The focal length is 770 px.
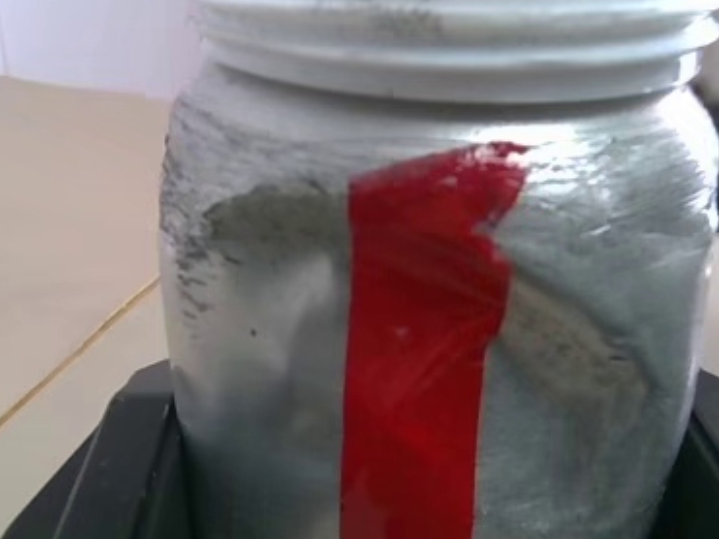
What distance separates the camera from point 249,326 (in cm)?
6.3

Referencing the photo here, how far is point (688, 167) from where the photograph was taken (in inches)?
2.49

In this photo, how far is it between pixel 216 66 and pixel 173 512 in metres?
0.04

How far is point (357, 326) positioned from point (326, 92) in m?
0.02

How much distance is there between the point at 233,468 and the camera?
0.07 metres

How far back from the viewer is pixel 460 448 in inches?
2.39

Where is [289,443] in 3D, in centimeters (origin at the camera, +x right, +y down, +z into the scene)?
(-0.6, 1.5, 6.4)

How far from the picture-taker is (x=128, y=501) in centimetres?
6.3

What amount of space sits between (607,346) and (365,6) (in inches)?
1.24

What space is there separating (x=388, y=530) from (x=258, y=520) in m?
0.01

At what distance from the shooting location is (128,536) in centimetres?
6.0

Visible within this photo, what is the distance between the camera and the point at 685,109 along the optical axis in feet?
0.21

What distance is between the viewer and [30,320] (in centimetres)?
34.6

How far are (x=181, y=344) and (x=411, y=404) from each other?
2.2cm

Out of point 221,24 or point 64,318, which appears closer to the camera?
point 221,24

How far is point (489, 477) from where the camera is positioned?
0.202 feet

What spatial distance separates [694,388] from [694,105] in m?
0.03

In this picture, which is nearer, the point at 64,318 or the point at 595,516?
the point at 595,516

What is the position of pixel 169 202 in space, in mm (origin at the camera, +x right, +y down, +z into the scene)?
(-17, -6, 67)

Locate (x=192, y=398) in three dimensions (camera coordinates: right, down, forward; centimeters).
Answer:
(-1.5, 1.2, 6.9)

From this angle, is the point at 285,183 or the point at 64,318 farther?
the point at 64,318
